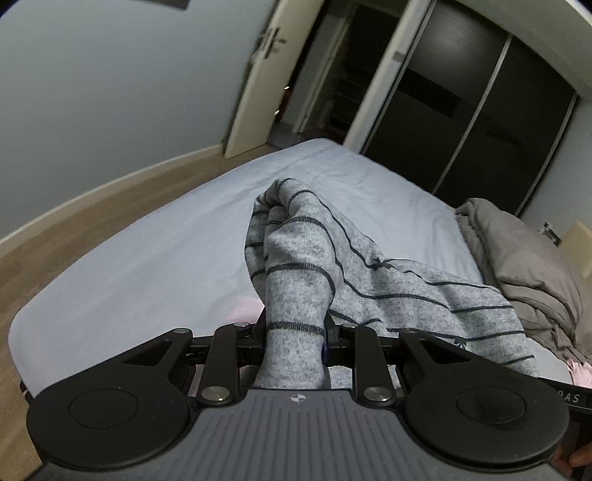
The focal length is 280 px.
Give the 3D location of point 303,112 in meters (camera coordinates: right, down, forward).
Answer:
(0.039, -1.648, 3.119)

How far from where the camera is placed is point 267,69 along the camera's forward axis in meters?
1.655

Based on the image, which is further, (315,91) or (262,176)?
(315,91)

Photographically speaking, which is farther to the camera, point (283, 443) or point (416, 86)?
point (416, 86)

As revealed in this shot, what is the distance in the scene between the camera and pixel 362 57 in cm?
310.5

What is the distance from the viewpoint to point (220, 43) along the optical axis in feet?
3.820

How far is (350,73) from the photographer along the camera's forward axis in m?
3.427

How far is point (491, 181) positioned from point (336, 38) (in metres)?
2.402

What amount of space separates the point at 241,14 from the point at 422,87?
62.27 inches

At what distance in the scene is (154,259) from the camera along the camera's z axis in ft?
1.241

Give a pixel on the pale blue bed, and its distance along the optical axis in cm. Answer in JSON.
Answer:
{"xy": [148, 259], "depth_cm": 37.4}

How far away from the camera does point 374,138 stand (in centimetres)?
222.9

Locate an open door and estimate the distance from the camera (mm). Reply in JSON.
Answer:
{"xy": [258, 73], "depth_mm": 1586}

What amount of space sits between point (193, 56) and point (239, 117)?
660 millimetres

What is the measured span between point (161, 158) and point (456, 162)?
7.478 feet

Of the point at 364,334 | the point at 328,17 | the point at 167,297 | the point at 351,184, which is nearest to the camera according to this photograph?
the point at 364,334

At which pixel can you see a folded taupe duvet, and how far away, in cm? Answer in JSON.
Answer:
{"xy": [526, 259], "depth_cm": 72.5}

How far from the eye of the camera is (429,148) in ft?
6.906

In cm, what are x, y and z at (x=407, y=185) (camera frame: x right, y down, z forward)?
(56.4, -31.7, 134.6)

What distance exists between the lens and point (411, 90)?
194.2cm
